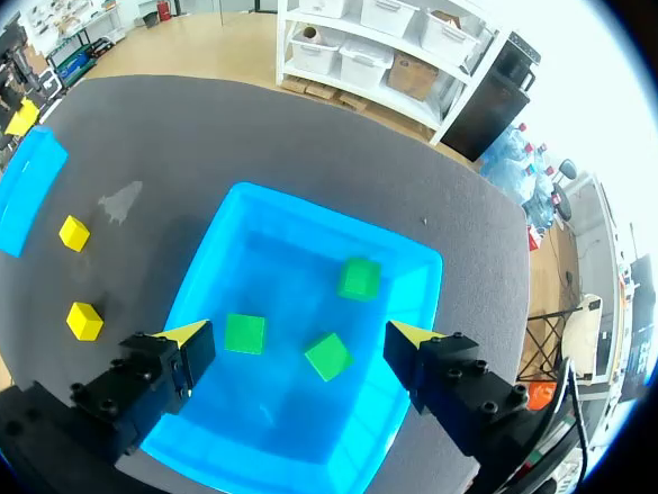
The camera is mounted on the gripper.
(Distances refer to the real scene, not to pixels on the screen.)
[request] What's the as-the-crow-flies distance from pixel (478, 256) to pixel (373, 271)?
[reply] approx. 16.9 centimetres
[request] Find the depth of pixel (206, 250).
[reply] approx. 14.2 centimetres
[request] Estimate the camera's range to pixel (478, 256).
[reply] approx. 26.1 centimetres
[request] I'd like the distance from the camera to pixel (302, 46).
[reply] approx. 99.0 centimetres
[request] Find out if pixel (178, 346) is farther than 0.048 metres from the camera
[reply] yes
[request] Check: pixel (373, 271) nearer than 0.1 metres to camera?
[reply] no
